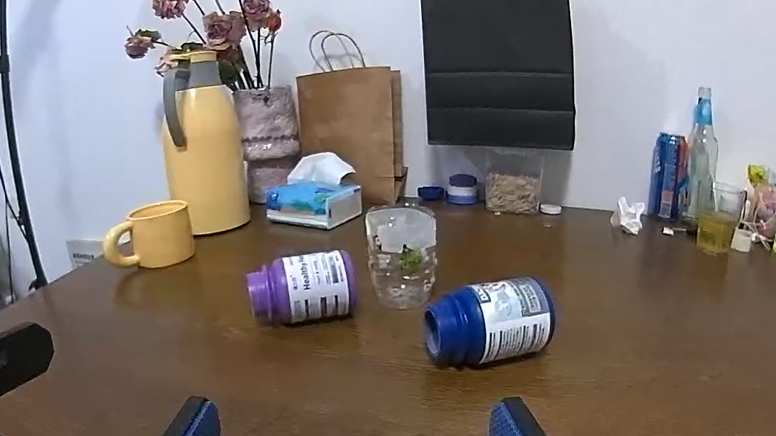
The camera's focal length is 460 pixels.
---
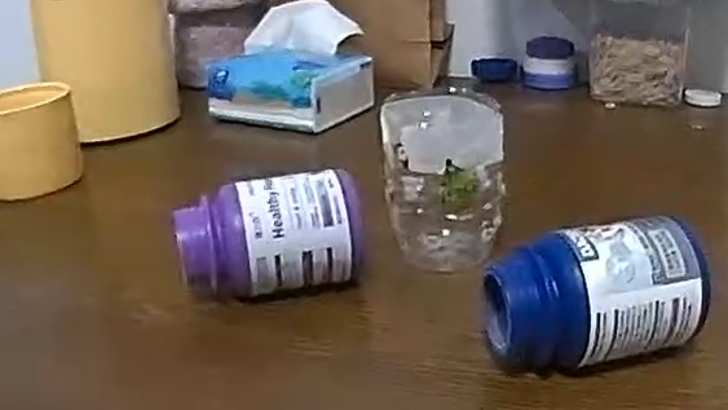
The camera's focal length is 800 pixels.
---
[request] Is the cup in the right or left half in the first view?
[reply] left
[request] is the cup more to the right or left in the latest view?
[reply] left
